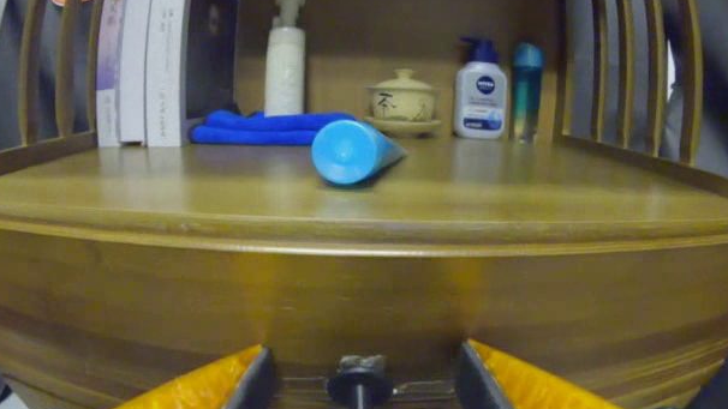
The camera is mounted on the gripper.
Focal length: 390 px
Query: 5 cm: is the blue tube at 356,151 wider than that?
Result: No.
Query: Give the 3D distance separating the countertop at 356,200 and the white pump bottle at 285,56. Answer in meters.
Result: Approximately 0.317 m.
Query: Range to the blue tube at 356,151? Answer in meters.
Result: Approximately 0.171 m.
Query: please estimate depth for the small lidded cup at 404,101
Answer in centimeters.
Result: Approximately 38.5 cm.
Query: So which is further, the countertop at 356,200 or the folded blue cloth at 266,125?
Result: The folded blue cloth.
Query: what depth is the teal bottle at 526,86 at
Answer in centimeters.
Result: Approximately 43.8 cm.
